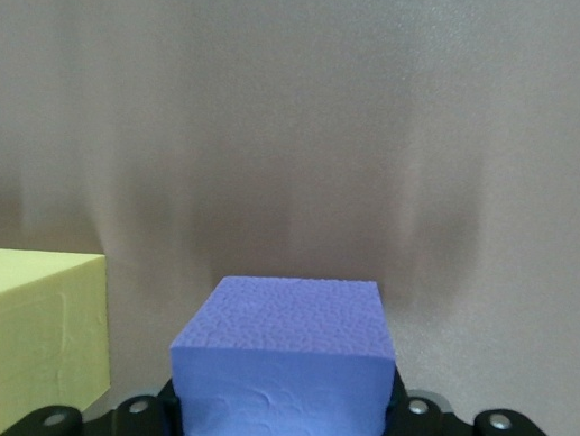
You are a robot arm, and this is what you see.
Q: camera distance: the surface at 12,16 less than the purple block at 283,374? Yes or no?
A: No
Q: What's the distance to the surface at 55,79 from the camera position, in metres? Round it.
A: The surface at 55,79 sits about 0.18 metres away.
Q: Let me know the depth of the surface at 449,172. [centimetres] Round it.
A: It's about 16 centimetres away.
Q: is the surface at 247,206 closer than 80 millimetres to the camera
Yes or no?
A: No
